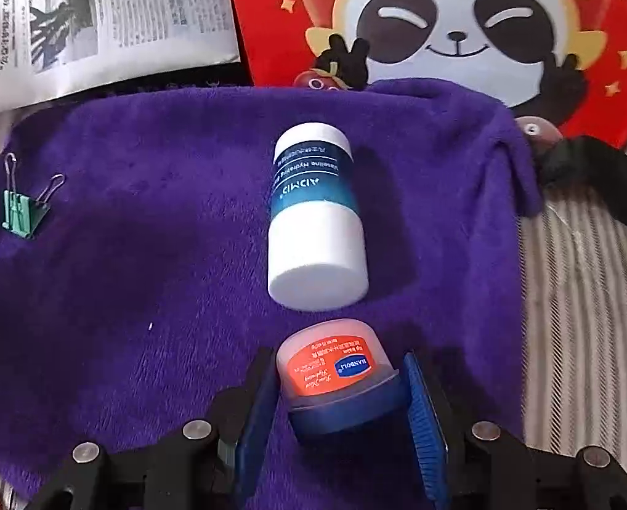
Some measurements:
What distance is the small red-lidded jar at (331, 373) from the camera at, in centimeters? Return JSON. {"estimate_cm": 10.3}
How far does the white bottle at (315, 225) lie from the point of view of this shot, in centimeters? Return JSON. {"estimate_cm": 12.9}
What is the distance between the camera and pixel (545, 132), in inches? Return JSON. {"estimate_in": 6.6}
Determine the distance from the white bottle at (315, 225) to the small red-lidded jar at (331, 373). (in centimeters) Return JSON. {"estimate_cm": 5.1}
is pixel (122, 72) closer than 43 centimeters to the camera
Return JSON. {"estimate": true}
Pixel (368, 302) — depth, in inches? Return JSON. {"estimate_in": 5.8}
